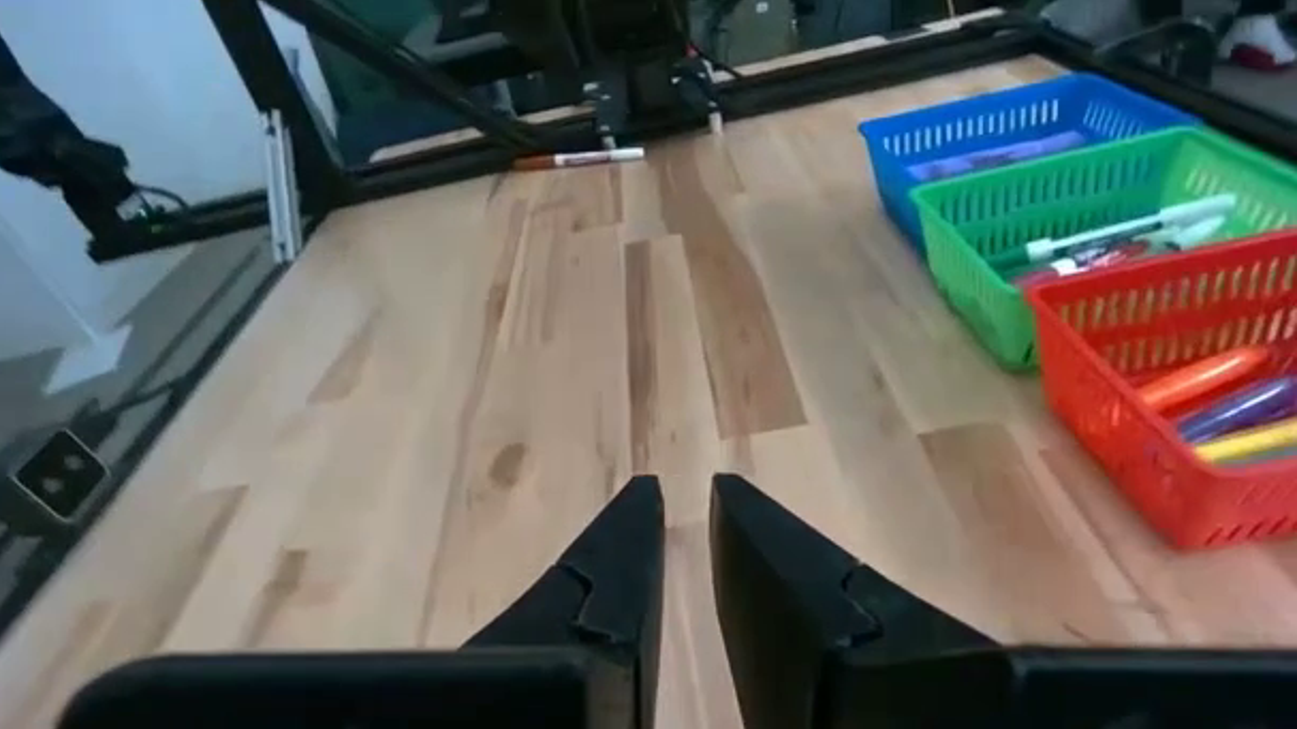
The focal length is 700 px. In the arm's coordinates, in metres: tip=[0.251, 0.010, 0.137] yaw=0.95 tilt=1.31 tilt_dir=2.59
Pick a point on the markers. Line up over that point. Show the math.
Markers: pixel (1208, 375)
Where the gripper would land: below the image
Offset right in the image ~ 0.205 m
Offset up in the image ~ 0.162 m
Image right, in the arm's axes = (cos(yaw), sin(yaw)) = (cos(0.95), sin(0.95)) = (0.582, 0.813)
Image up, in the arm's axes = (-sin(yaw), cos(yaw)) = (-0.813, 0.582)
Move = offset right * image right + offset up * image up = 0.205 * (0.582, 0.813) + 0.162 * (-0.813, 0.582) = (-0.012, 0.261) m
Target = tip + move = (0.251, 0.010) + (-0.012, 0.261) = (0.239, 0.271) m
Length of the move = sqrt((-0.012)**2 + 0.261**2) = 0.261 m
Already lined up (within 0.02 m)? 0.261 >= 0.02, so no
